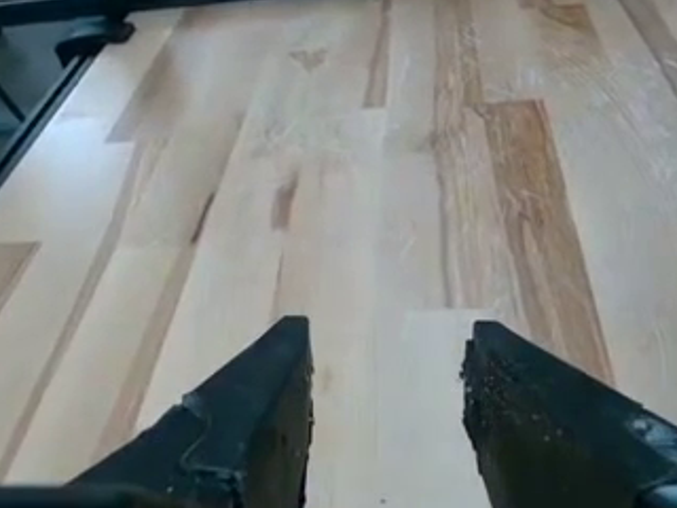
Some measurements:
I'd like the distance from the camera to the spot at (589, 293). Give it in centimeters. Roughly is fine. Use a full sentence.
Seen from the camera, the spot at (589, 293) lies at a depth of 28 centimeters.
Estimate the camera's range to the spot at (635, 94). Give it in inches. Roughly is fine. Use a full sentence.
From where the picture was taken, the spot at (635, 94) is about 15 inches away.
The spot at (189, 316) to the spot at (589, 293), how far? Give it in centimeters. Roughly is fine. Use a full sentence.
The distance separating the spot at (189, 316) and the spot at (589, 293) is roughly 17 centimeters.
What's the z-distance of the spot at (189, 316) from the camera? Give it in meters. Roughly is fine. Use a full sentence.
Seen from the camera, the spot at (189, 316) lies at a depth of 0.30 meters.
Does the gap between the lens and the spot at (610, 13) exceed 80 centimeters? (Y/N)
N
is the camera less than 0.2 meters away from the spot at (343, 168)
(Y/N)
N
